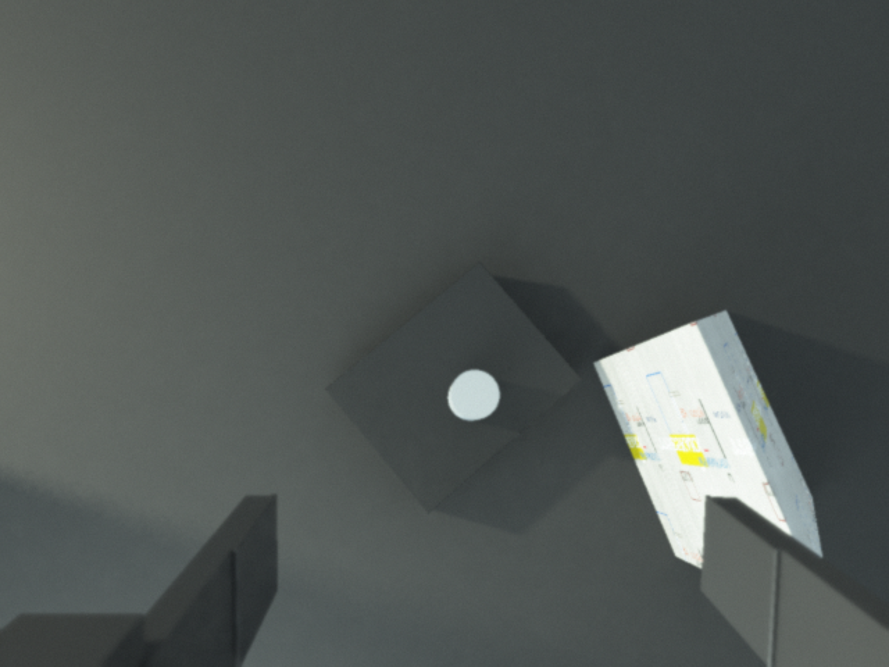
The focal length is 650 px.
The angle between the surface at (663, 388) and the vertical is 0 deg.
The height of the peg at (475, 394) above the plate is 0.031 metres.
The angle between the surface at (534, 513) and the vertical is 90 deg.
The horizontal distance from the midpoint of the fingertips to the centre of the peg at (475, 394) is 0.048 metres.
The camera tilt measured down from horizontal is 81 deg.
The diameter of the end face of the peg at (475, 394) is 0.028 metres.
